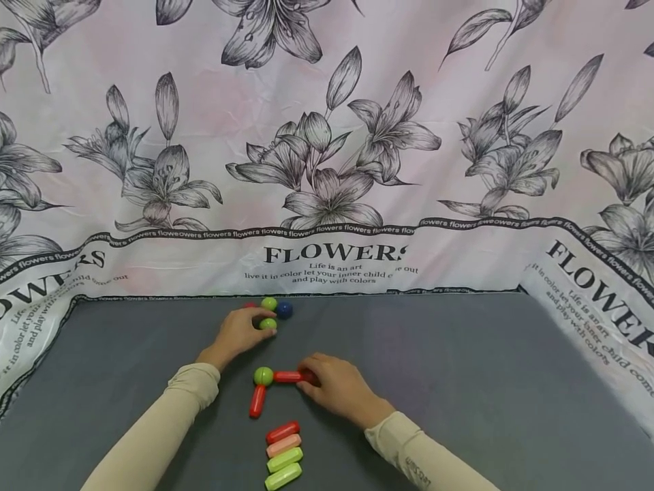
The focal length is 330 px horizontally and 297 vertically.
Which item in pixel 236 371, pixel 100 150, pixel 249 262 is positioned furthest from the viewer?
pixel 249 262

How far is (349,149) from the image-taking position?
1.722 ft

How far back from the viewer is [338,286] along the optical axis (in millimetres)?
738

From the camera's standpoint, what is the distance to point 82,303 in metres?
0.680

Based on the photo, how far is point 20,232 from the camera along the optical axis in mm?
487

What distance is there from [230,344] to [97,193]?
36.1cm

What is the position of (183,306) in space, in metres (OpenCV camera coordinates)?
(-0.316, 0.148, 0.699)

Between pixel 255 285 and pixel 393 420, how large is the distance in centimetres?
39.6

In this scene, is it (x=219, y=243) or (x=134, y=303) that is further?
(x=134, y=303)

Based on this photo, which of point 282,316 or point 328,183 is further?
point 282,316

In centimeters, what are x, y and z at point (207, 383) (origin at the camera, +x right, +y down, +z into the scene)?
(-17.1, 21.9, 45.6)

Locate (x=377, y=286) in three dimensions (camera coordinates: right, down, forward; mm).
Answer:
(109, 100, 744)

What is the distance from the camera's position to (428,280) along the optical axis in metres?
0.754

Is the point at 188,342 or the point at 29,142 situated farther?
the point at 188,342

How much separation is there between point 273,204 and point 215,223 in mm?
114

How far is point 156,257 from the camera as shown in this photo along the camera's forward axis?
0.620 meters

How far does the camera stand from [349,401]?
0.461 metres

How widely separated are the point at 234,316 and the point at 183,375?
0.146 meters

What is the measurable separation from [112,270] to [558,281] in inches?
35.59

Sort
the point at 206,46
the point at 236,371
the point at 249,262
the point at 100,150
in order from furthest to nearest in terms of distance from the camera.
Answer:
the point at 249,262
the point at 236,371
the point at 100,150
the point at 206,46

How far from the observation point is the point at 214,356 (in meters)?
0.508

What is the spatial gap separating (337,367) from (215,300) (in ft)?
1.139

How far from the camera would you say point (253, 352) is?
0.617m
